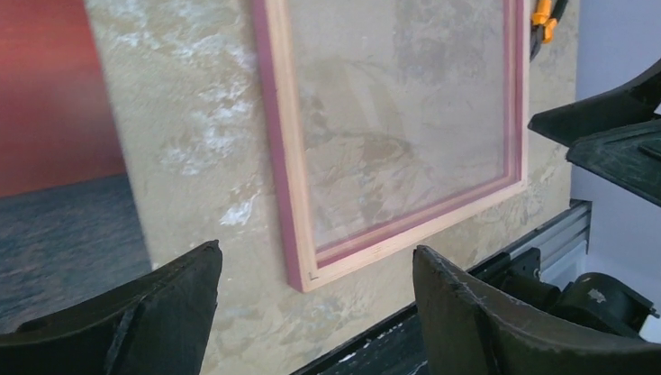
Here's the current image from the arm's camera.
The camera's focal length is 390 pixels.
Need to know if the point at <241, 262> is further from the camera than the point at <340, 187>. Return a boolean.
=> false
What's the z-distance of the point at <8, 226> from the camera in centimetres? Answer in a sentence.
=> The camera sees the point at <8, 226> at a depth of 18.7 centimeters.
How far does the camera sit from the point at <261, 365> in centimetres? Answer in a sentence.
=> The point at <261, 365> is at a depth of 29.0 centimeters.
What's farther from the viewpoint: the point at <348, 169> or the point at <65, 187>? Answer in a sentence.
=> From the camera's viewpoint, the farther of the point at <348, 169> and the point at <65, 187> is the point at <348, 169>.
